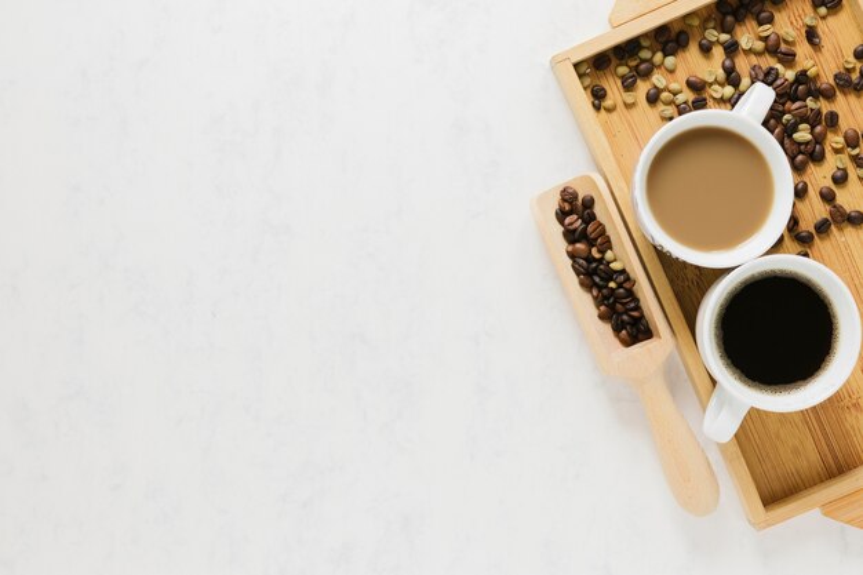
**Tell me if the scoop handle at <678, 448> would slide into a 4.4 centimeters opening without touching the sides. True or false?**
true

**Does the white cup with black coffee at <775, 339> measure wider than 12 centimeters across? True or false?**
false

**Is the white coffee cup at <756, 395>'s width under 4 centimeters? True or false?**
false

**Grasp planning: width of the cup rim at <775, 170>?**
8.6 centimeters

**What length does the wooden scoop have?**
20.0 centimeters

